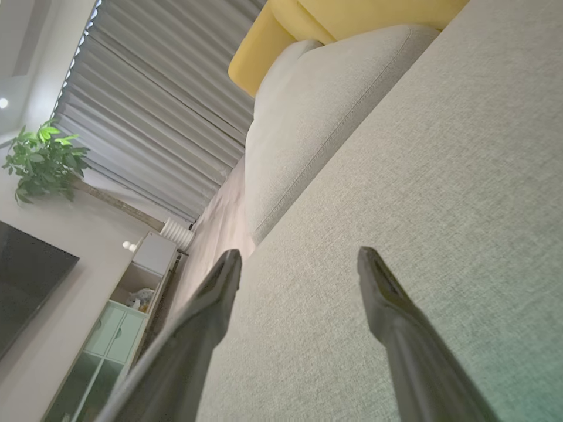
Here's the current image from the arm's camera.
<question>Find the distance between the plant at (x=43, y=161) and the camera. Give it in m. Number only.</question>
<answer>2.826</answer>
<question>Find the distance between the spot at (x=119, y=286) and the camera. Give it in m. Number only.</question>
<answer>2.762</answer>
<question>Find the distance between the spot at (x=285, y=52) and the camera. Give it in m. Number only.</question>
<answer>2.207</answer>
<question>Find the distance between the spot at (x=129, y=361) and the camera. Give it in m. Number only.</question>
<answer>2.003</answer>
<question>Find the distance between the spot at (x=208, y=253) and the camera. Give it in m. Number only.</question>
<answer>2.485</answer>
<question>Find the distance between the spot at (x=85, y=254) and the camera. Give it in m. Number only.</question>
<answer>2.842</answer>
